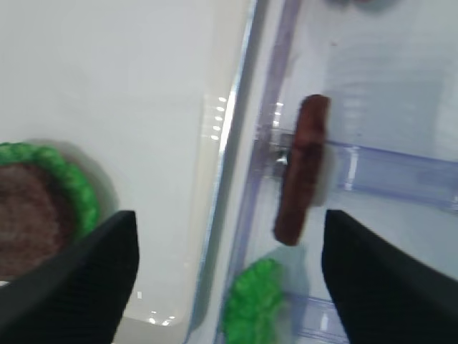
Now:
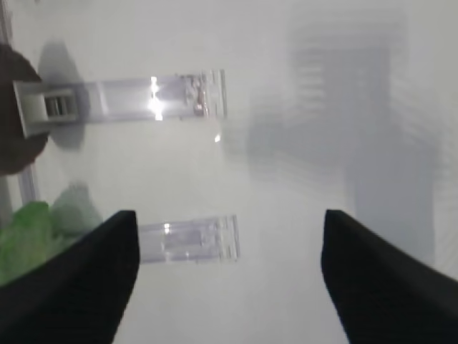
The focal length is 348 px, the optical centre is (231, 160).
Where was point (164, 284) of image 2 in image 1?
out of view
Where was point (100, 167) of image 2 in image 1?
hidden
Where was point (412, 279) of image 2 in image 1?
on the gripper
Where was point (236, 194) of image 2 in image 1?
out of view
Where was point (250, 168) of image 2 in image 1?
out of view
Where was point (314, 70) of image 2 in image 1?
out of view
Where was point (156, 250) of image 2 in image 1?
hidden
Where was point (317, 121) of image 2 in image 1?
out of view
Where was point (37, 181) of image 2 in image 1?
[259, 229]
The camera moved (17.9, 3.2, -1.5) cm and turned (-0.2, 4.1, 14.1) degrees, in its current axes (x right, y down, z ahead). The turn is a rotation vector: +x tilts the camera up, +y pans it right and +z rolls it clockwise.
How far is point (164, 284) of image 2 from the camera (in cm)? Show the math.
In image 1: out of view, so can't triangulate
Estimated depth ≈ 31.1 cm
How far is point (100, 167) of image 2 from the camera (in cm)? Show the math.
In image 1: hidden, so can't triangulate
Estimated depth ≈ 29.3 cm
